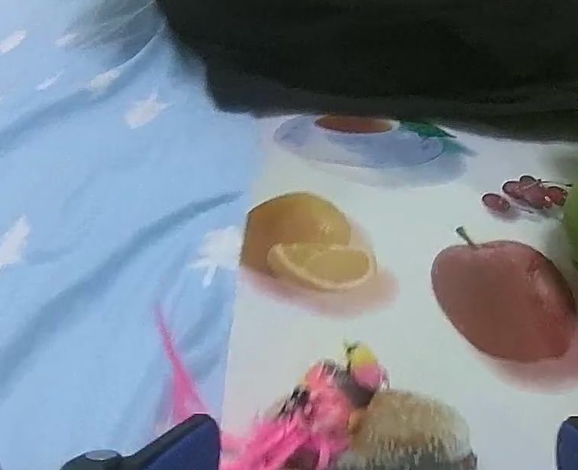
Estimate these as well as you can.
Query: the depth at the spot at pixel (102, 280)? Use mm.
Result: Close to 286 mm.
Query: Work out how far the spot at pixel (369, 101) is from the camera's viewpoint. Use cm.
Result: Looks like 40.8 cm.
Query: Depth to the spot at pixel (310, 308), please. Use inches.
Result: Roughly 11.1 in from the viewpoint.
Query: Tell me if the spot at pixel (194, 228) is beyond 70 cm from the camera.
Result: no
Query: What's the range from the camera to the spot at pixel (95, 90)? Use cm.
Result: The depth is 41.5 cm.
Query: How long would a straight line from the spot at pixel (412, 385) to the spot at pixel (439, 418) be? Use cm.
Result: Approximately 2.0 cm.
